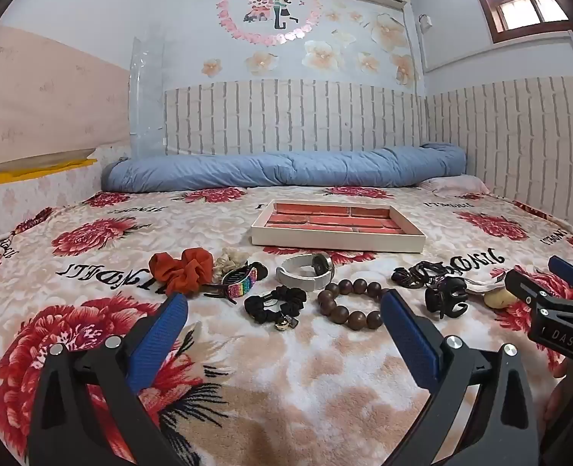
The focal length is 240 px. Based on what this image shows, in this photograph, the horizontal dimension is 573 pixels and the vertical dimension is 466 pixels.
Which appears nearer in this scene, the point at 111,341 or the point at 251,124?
the point at 111,341

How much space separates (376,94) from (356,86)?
147 mm

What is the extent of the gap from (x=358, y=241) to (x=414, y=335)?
34.3cm

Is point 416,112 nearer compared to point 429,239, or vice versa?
point 429,239

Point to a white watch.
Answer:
(306, 272)

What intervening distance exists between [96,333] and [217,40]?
167.5 cm

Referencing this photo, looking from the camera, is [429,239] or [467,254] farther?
[429,239]

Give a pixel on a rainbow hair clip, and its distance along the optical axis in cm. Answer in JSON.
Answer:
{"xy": [241, 283], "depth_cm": 28.5}

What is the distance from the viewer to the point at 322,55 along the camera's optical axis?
120.3 centimetres

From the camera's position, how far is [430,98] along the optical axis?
4.144 feet

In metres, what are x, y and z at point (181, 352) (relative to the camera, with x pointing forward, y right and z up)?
(0.181, -0.096, -0.111)

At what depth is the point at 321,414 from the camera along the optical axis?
0.416ft

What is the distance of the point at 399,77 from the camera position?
126.5cm

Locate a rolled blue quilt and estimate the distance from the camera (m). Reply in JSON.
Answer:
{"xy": [283, 169], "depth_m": 1.030}

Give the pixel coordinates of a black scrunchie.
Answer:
[275, 304]

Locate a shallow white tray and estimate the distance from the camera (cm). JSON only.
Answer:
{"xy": [336, 241], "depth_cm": 41.2}

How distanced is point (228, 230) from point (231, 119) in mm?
1098

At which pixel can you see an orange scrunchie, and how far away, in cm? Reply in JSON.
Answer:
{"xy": [182, 270], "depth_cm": 27.0}

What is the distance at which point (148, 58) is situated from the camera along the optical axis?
42.13 inches

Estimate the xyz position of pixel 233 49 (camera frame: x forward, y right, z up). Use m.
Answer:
(1.148, -0.340, 1.180)

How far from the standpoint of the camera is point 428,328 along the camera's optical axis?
0.07 m

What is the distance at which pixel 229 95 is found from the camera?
1.26 metres

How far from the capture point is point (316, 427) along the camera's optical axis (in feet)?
0.38
